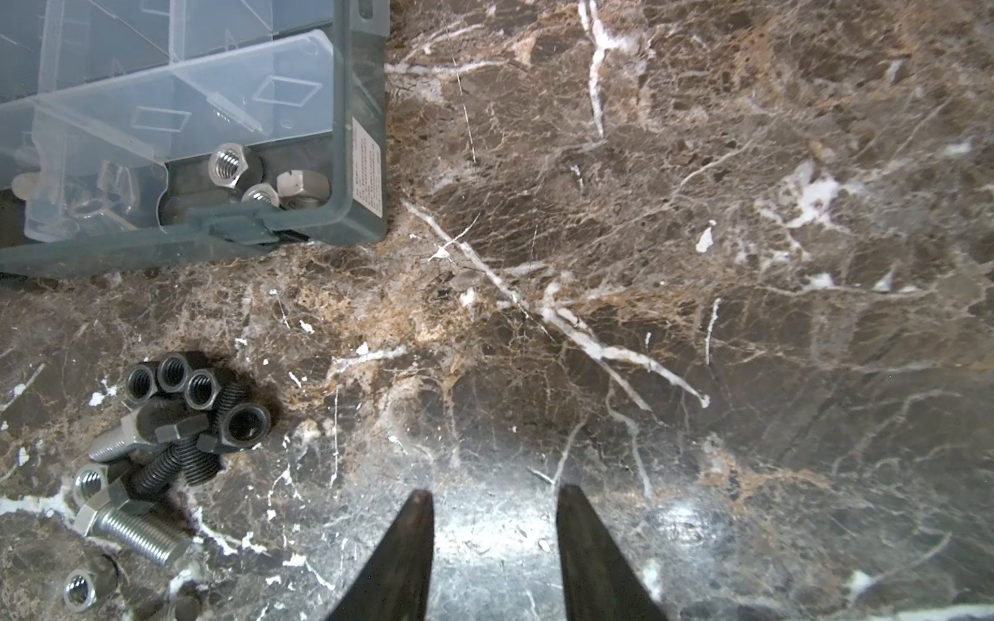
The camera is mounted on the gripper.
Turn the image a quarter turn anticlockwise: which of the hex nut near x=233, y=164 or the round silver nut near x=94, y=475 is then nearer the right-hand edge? the round silver nut
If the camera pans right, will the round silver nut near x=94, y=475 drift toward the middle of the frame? no
